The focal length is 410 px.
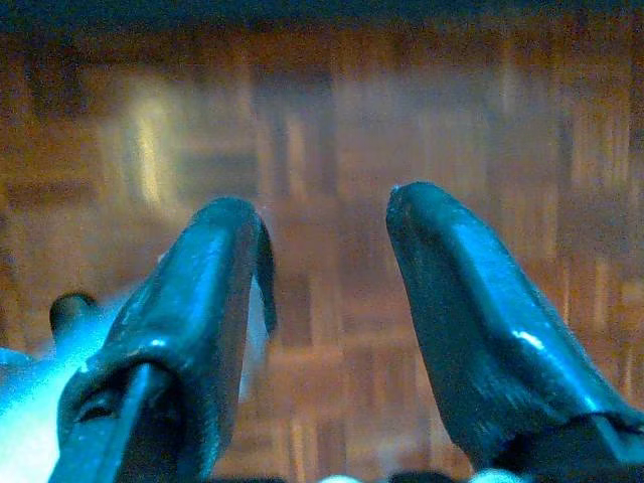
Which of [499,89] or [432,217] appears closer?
[432,217]

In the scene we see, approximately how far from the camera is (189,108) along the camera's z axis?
627 mm

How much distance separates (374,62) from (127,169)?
16.79 inches

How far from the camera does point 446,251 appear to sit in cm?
6.7

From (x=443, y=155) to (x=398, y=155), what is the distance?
7.6 centimetres

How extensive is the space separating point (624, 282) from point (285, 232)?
62.3 cm

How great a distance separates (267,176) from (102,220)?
0.875 feet

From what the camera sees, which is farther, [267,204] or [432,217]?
[267,204]

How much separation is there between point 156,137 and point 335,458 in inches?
24.61

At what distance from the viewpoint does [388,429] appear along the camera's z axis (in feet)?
2.379

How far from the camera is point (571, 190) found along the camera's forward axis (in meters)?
0.712

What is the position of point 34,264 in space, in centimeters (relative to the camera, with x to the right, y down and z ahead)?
(-45.0, 3.9, 63.7)

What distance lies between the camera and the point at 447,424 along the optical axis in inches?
2.81

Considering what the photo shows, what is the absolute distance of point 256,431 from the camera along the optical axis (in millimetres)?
711

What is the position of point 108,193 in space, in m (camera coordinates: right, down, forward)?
(-0.331, -0.071, 0.631)

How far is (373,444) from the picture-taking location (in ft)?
2.380

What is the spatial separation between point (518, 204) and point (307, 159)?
0.377 meters

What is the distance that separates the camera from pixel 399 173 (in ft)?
2.210

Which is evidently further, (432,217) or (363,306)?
(363,306)

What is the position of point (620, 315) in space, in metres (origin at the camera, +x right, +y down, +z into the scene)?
(0.551, 0.140, 0.742)

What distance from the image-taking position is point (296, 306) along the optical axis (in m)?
0.693
